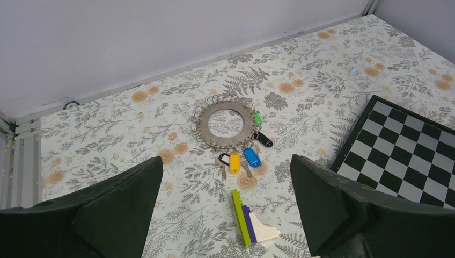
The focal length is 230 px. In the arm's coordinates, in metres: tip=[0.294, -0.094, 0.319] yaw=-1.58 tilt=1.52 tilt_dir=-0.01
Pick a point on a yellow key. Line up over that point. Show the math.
Yellow key: pixel (234, 157)
Going straight down, the gripper lands at: (228, 250)
Offset right in the image ≈ 0.011 m
Offset up in the image ≈ 0.177 m
Image right, in the arm's axes = (cos(yaw), sin(yaw)) = (cos(-1.58), sin(-1.58)) = (-0.009, -1.000)
Image up, in the arm's axes = (-sin(yaw), cos(yaw)) = (1.000, -0.009)
Move = offset right · image right + offset up · image up = 0.011 · (-0.009, -1.000) + 0.177 · (1.000, -0.009) = (0.177, -0.013) m
New position = tip + move = (0.294, -0.094) + (0.177, -0.013) = (0.471, -0.107) m
Distance to move = √(0.177² + (-0.013)²) = 0.177 m
Lined up before the move (within 0.02 m)? 0.177 ≥ 0.02, so no
